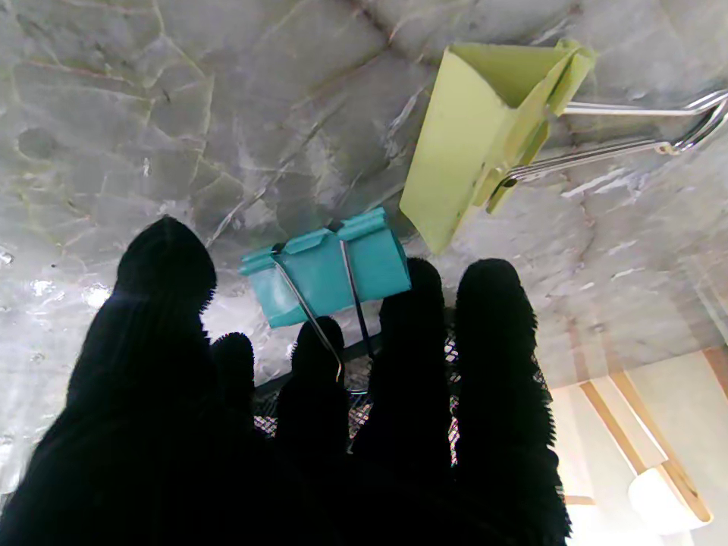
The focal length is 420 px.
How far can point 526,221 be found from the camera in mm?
154

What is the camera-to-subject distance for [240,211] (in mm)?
119

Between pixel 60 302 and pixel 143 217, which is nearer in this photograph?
pixel 143 217

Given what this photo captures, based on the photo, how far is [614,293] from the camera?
0.24m

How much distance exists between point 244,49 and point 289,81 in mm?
11

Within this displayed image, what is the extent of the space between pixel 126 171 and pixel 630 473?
0.48m

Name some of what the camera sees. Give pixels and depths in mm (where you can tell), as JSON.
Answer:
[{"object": "teal binder clip", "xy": [327, 267]}, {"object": "marble table", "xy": [26, 136], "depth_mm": 82}, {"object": "larger yellow-green binder clip", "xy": [490, 128], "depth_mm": 92}]

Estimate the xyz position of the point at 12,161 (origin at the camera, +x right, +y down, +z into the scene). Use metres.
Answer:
(-0.082, -0.026, 0.087)

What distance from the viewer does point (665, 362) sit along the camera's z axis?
425 mm

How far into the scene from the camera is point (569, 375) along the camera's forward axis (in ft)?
1.40

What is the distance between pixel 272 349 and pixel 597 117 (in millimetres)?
179

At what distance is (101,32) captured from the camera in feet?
0.23

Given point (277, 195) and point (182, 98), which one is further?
point (277, 195)

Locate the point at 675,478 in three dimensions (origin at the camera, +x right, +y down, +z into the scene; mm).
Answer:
(263, 176, 383)

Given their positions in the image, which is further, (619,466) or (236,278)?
(619,466)

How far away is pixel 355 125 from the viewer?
10.0cm

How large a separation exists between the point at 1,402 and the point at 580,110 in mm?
333

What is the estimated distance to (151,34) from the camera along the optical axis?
2.80 inches
